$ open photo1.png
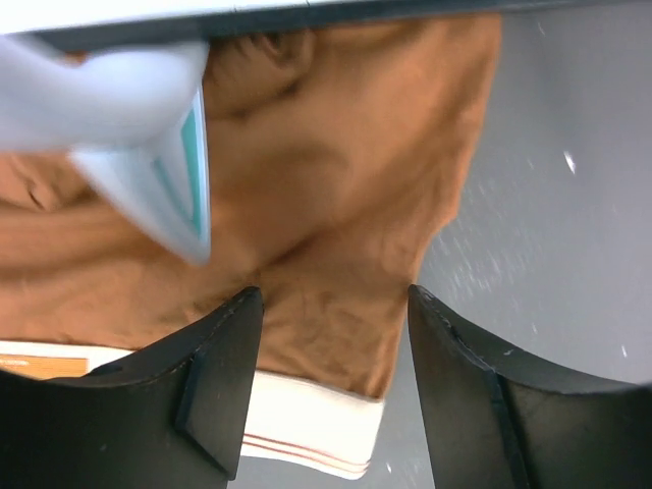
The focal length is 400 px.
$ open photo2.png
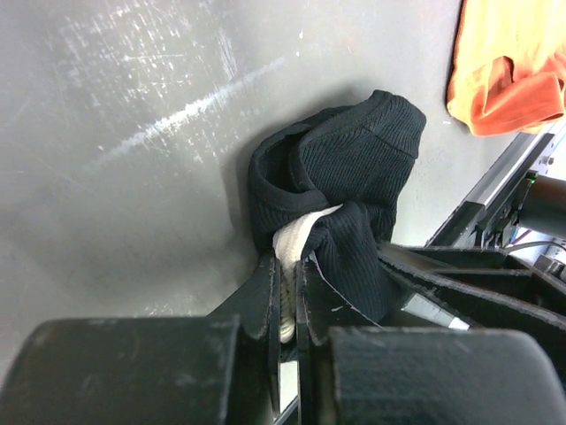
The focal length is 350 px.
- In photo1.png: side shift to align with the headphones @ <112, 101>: 5cm to the left.
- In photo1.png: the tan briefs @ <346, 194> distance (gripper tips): 4cm.
